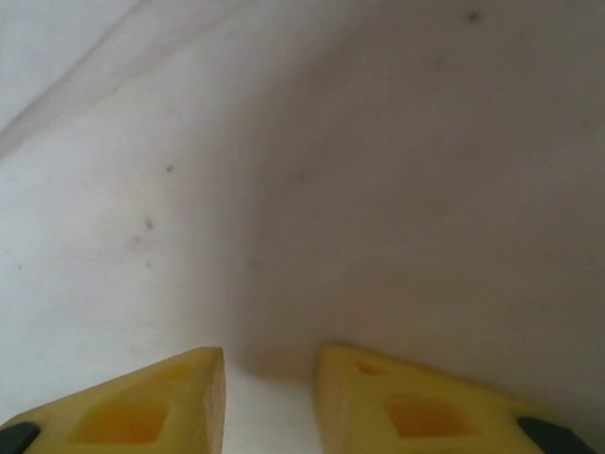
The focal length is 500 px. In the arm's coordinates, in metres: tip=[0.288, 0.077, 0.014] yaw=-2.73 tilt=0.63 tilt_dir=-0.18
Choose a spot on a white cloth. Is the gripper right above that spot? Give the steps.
White cloth: pixel (360, 113)
Spot straight below the gripper: (287, 361)
Error right in the image ≈ 0.015 m
Error up in the image ≈ 0.048 m
Image right, in the arm's axes = (cos(yaw), sin(yaw)) = (cos(-2.73), sin(-2.73)) = (-0.916, -0.400)
Image up, in the arm's axes = (-sin(yaw), cos(yaw)) = (0.400, -0.916)
Move = error right × image right + error up × image up = 0.015 × (-0.916, -0.400) + 0.048 × (0.400, -0.916) = (0.005, -0.050) m
Target = tip + move = (0.288, 0.077) + (0.005, -0.050) = (0.293, 0.027) m
Distance to move = √(0.005² + (-0.050)²) = 0.050 m
Lined up (within 0.02 m)? 0.050 ≥ 0.02, so no
